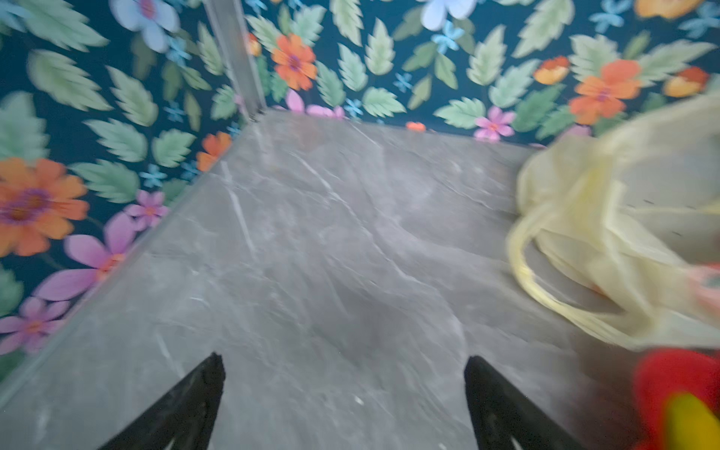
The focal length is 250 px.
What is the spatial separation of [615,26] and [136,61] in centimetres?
62.7

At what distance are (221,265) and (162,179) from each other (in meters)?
0.216

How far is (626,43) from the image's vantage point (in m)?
0.324

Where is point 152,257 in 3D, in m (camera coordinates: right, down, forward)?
(-0.245, 0.037, 0.312)

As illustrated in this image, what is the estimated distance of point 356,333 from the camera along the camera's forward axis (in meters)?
0.249

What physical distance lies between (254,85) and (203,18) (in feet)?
0.406

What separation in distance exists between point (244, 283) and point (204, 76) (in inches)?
14.56

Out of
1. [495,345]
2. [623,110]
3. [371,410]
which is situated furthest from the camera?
[623,110]

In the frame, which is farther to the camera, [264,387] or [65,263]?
[65,263]

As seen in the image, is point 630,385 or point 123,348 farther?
point 123,348

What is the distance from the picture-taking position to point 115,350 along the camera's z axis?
0.247m

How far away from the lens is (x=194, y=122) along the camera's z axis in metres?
0.443

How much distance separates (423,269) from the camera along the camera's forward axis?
290mm

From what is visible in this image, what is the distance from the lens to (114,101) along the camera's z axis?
0.326 metres

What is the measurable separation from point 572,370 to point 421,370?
13.4 cm

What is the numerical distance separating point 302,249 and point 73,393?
0.238 m

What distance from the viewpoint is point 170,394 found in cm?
7.1

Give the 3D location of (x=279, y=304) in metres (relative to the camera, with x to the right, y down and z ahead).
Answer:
(-0.075, 0.079, 0.270)

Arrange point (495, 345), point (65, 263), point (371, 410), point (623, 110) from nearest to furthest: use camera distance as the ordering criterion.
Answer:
point (371, 410) < point (495, 345) < point (65, 263) < point (623, 110)

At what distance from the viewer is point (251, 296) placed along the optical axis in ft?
0.906

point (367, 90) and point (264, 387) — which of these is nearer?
point (264, 387)

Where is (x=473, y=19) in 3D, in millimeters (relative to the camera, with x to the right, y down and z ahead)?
(175, -273, 355)

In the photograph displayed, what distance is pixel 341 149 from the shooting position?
0.431 m
